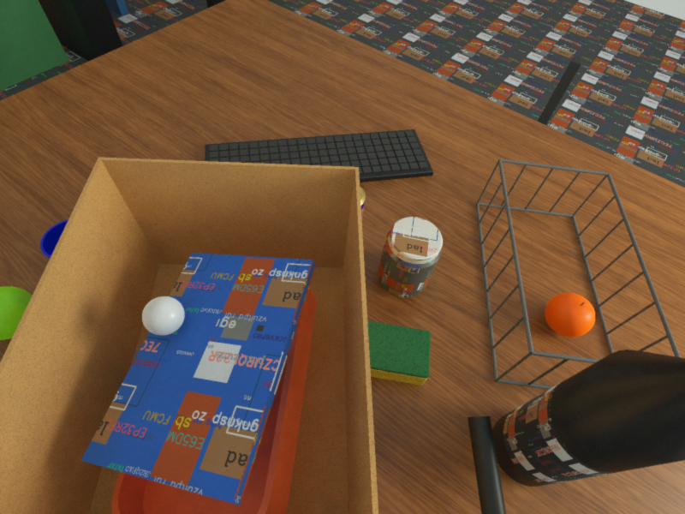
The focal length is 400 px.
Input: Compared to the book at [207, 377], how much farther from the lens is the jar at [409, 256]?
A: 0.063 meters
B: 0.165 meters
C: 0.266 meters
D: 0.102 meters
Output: B
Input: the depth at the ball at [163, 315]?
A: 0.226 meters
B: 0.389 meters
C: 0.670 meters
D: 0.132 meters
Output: B
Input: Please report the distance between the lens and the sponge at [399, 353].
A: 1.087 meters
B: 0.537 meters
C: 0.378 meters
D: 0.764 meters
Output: B
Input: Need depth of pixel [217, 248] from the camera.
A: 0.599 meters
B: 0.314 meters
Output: A
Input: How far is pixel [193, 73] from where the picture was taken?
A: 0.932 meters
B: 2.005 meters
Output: A
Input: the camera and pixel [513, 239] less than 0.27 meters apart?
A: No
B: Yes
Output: A
